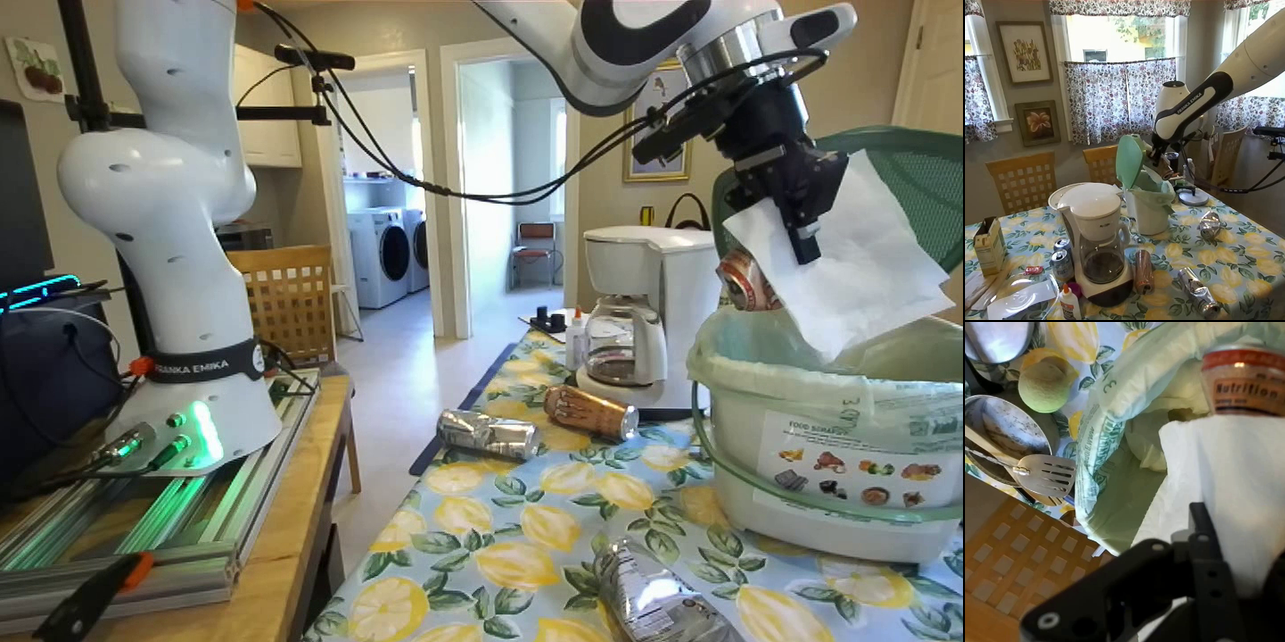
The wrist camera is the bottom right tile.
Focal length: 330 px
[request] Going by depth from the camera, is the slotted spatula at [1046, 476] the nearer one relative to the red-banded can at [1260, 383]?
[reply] no
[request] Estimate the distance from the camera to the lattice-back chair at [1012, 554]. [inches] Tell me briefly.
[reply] Somewhere near 33 inches.
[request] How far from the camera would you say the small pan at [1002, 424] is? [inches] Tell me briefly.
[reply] 22 inches or so.
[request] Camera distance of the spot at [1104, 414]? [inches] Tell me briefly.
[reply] Looks like 10 inches.
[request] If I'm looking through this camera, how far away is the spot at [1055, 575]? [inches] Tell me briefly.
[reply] Somewhere near 34 inches.
